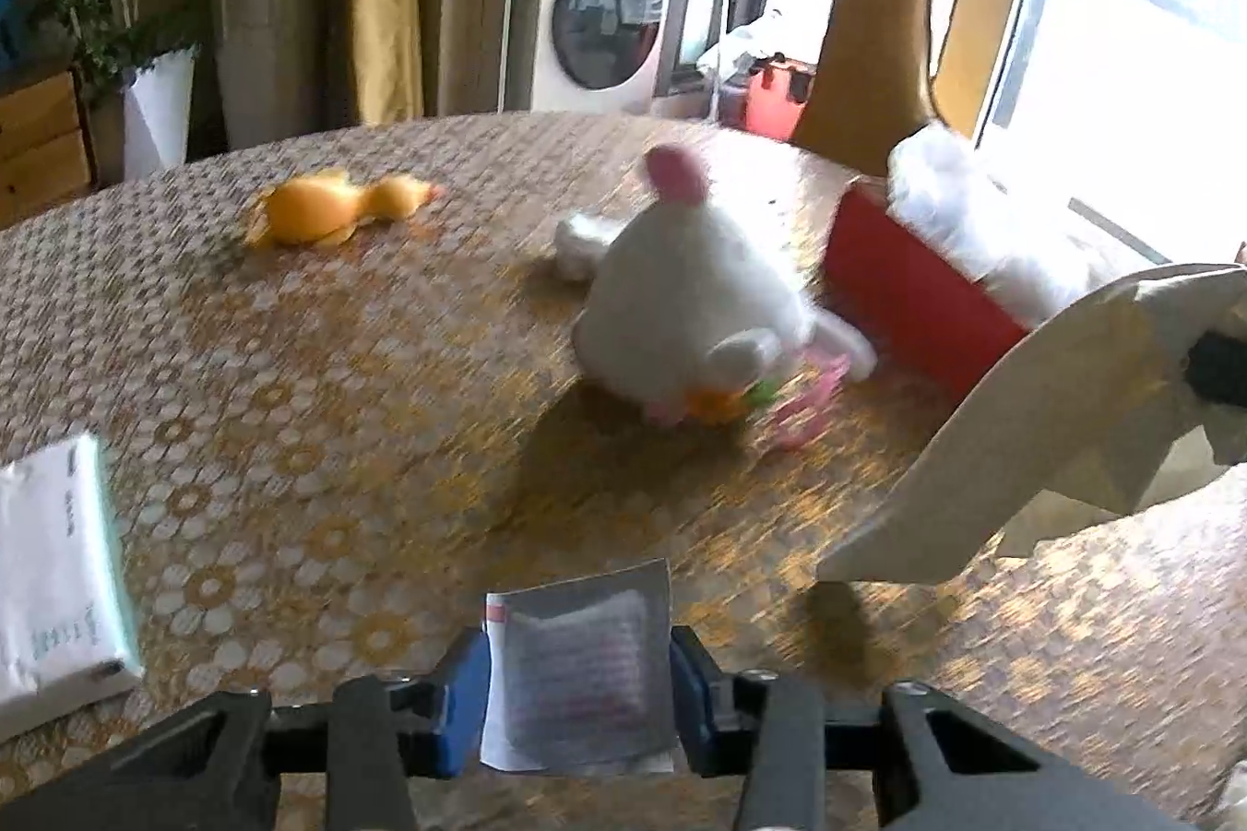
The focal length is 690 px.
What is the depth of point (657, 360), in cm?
25.3
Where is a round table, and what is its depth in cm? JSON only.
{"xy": [306, 419], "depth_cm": 27.4}
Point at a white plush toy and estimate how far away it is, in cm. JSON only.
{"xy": [694, 317], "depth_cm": 24.4}
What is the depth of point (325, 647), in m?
0.203
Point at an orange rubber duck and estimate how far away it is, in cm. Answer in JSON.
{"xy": [325, 211], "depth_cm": 36.8}
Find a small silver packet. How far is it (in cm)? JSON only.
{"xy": [578, 668], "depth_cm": 13.9}
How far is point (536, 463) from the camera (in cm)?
26.9
